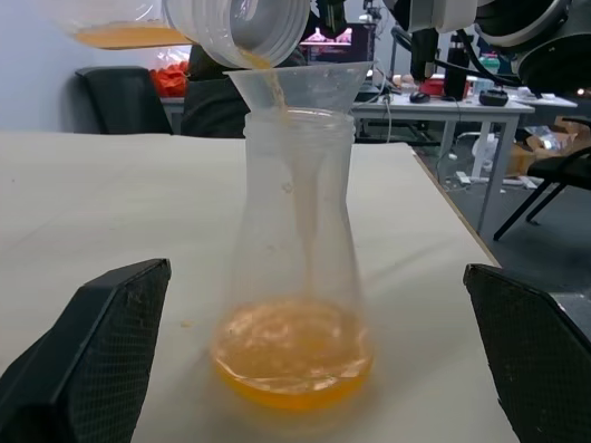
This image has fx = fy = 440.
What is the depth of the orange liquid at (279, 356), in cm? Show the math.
Actual size ≈ 8.1 cm
Opposite edges: (216, 366), (367, 344)
Apparent size = √((367 − 216)² + (366 − 344)²) = 153 px
Distance = focal length × actual size ÷ apparent size = 440 × 8.1 ÷ 153 = 23.3 cm
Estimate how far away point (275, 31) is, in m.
0.175
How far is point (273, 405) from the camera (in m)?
0.208
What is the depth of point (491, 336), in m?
0.090
